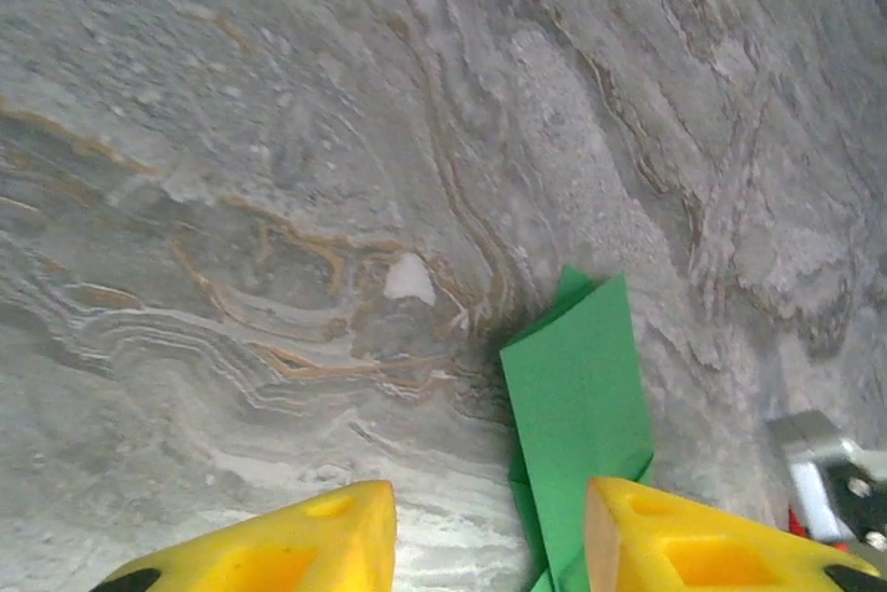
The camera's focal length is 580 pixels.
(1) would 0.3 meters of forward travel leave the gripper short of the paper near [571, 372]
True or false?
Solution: False.
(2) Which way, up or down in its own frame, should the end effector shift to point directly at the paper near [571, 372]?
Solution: Down.
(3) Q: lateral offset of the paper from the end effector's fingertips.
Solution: Right 0.035 meters.
